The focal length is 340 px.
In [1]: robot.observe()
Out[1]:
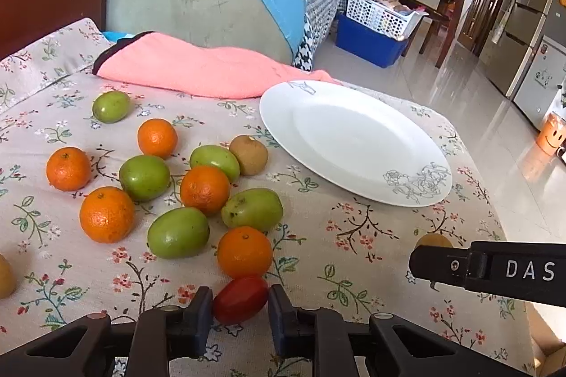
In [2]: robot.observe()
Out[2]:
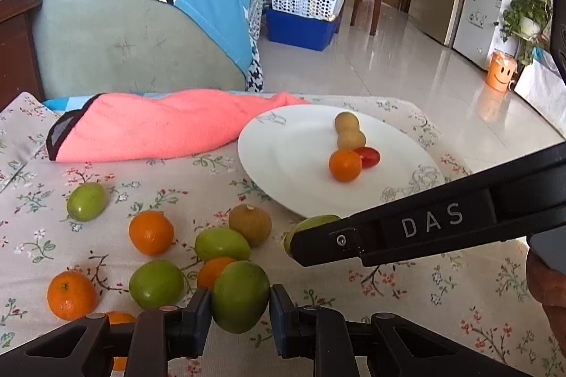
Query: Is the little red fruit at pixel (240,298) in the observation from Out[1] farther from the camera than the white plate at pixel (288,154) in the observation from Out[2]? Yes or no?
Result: No
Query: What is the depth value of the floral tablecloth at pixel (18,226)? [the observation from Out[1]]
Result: 7.3 inches
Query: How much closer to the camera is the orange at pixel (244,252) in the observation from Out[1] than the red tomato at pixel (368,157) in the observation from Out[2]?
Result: 5.1 inches
